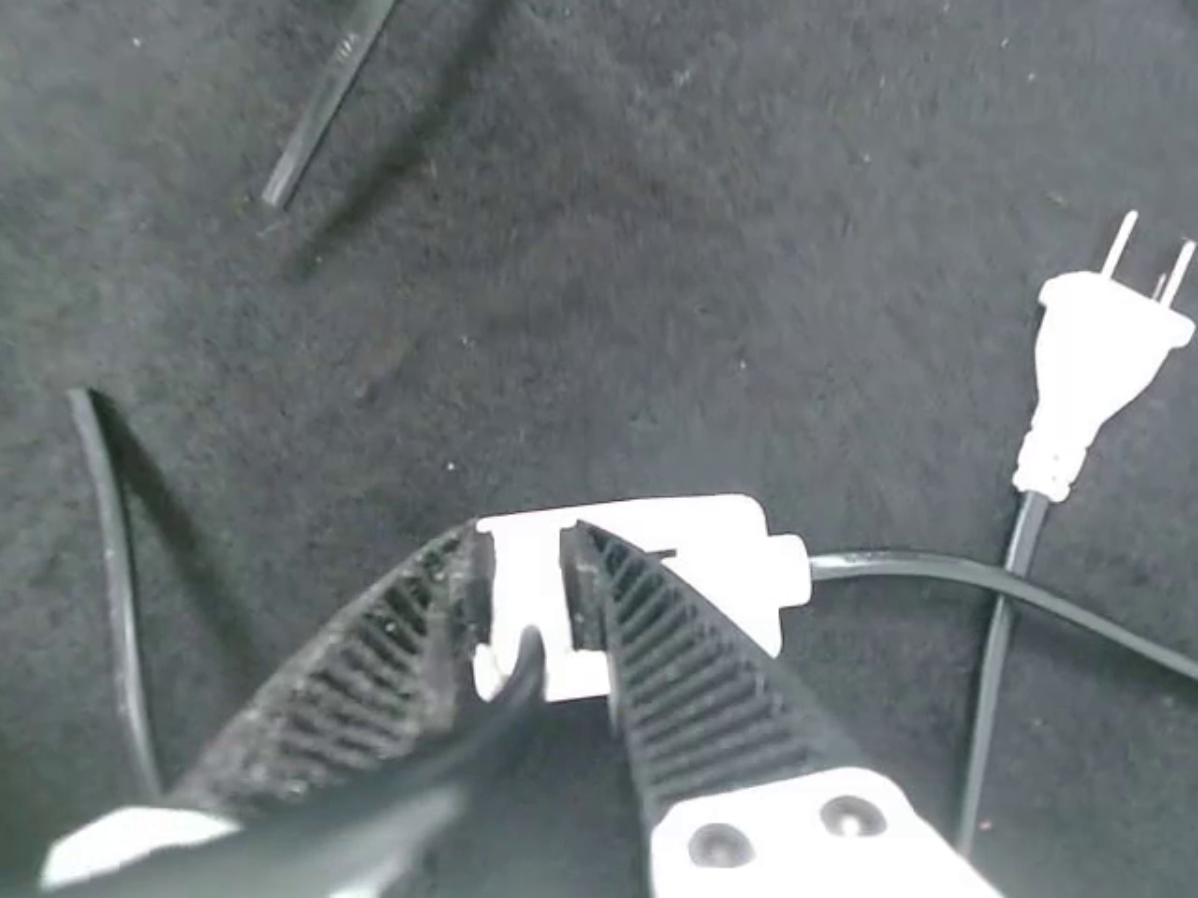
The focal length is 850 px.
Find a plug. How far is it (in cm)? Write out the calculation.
Location: (1109, 335)
Edges: (1045, 318), (1140, 392)
Size in pixels = √((1140 − 1045)² + (392 − 318)²) = 120 px
True size ≈ 2.1 cm
Depth = focal length × true size ÷ size in pixels = 850 × 2.1 ÷ 120 = 14.9 cm
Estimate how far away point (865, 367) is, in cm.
15.6
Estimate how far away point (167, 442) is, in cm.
14.8
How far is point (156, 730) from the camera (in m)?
0.14
